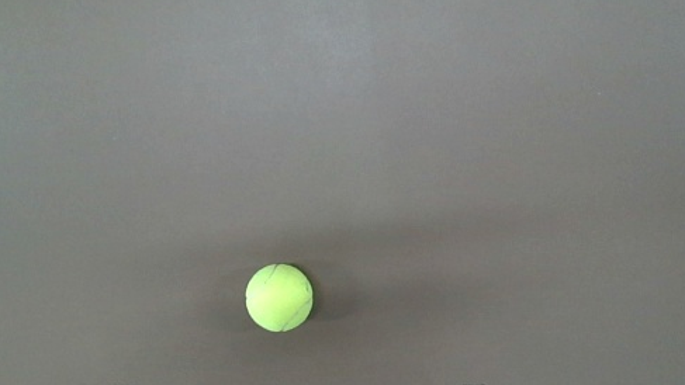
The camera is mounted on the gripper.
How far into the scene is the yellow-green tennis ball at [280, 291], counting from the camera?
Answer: 51.2 cm
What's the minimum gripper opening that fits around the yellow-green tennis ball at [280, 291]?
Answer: 6.3 cm
